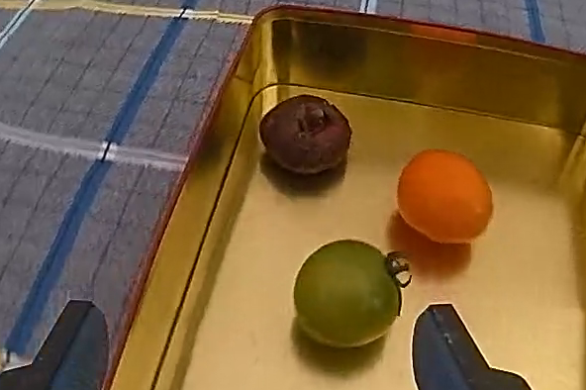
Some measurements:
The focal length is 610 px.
To pan the camera from the orange near (443, 195) toward the dark brown fruit near (306, 133), which way should it turn, right or left?

Left

If you read the image row by row starting at the bottom edge, which of the dark brown fruit near (306, 133) or the green tomato near (350, 285) comes up first?

The green tomato

If you flipped this picture across its vertical axis, on which side of the green tomato near (350, 285) would the orange near (443, 195) be: left or right?

Left

Suppose the image is rotated 180 degrees. Which of the green tomato near (350, 285) or the orange near (443, 195) would end up nearer the bottom edge?

The orange

